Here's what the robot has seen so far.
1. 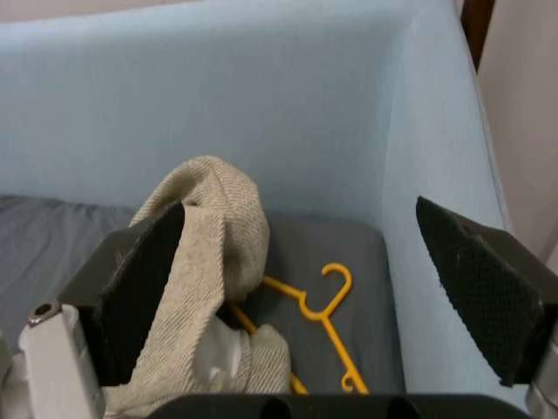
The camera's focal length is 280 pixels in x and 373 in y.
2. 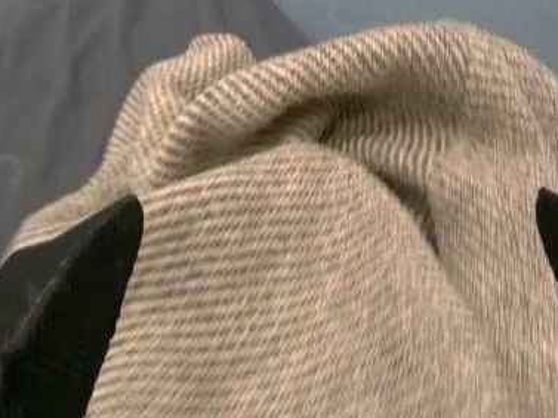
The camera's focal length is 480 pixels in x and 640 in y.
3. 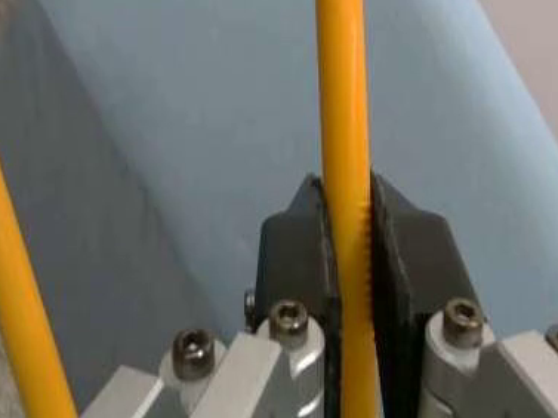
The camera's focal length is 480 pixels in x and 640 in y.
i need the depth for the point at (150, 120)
That's 560 mm.
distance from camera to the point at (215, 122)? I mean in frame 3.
Around 532 mm.
